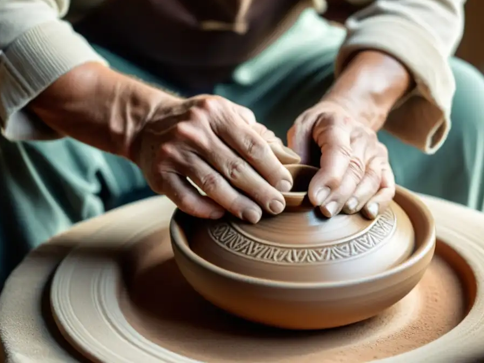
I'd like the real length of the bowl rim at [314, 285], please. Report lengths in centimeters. approx. 20.4 cm
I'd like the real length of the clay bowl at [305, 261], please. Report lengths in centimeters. approx. 20.1 cm
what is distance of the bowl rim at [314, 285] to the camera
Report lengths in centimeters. approx. 82.2 cm
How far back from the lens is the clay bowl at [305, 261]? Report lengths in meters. approx. 0.850 m
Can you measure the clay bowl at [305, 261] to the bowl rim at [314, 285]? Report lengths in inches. approx. 1.3 in
